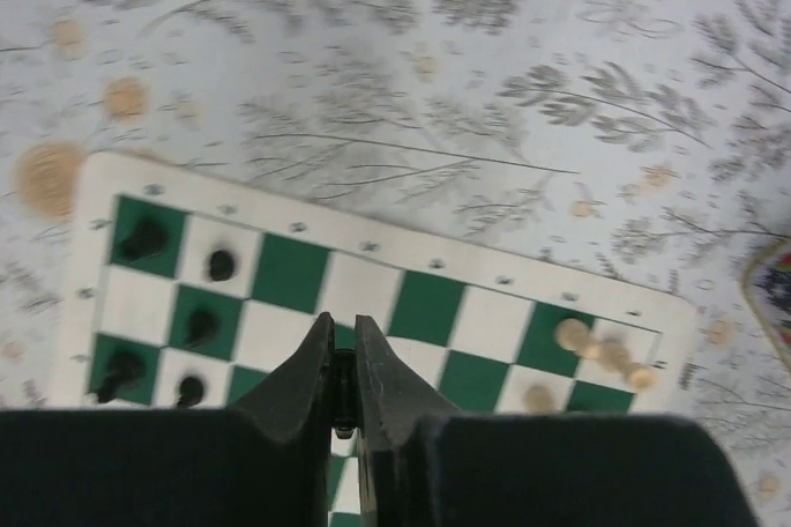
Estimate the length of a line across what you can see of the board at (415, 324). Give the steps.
Actual size ≈ 33.6 cm
Opposite edges: (65, 277), (684, 361)
Size in pixels = √((684 - 65)² + (361 - 277)²) = 625 px
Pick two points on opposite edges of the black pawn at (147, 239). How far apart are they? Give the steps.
Actual size ≈ 2.6 cm
Opposite edges: (127, 259), (162, 225)
Size in pixels = √((162 - 127)² + (259 - 225)²) = 49 px
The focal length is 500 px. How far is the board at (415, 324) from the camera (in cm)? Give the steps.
Depth = focal length · actual size / size in pixels = 500 · 33.6 / 625 = 26.9 cm
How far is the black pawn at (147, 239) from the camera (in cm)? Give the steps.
Depth = focal length · actual size / size in pixels = 500 · 2.6 / 49 = 26.5 cm
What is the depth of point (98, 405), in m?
0.271
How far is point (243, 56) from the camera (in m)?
0.236
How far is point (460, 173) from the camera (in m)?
0.251
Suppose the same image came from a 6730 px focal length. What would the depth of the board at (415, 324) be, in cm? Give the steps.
Depth = focal length · actual size / size in pixels = 6730 · 33.6 / 625 = 361.8 cm
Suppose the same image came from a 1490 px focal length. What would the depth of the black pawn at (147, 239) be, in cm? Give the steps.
Depth = focal length · actual size / size in pixels = 1490 · 2.6 / 49 = 79.1 cm
